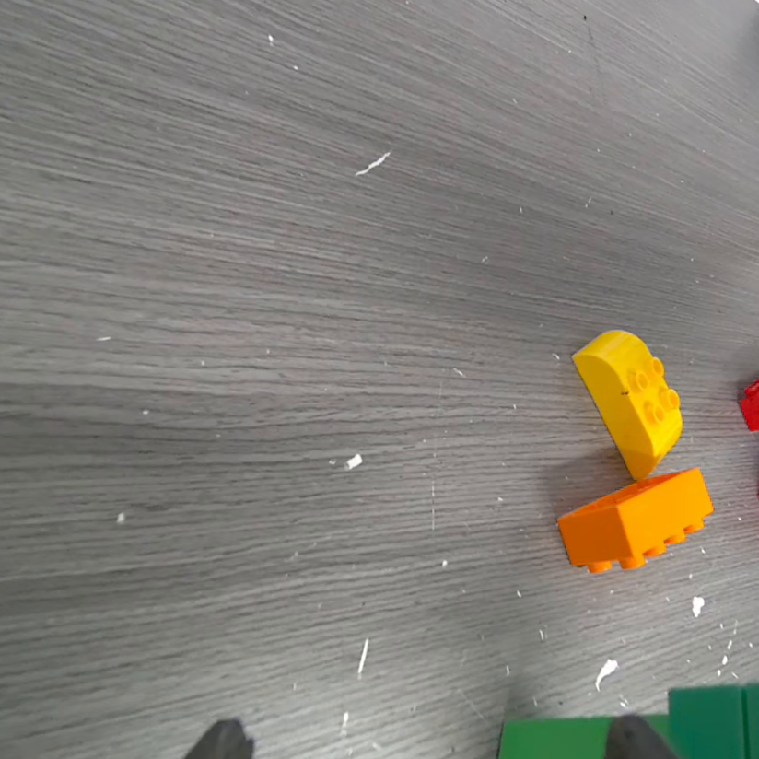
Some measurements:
The span of the yellow rounded brick seen at (x=633, y=402) from edge to edge is 3.4 cm.
The camera is separated from the yellow rounded brick seen at (x=633, y=402) by 27.4 cm.
Taking depth into account, the orange brick seen at (x=633, y=517) and the yellow rounded brick seen at (x=633, y=402) are 6.1 cm apart.
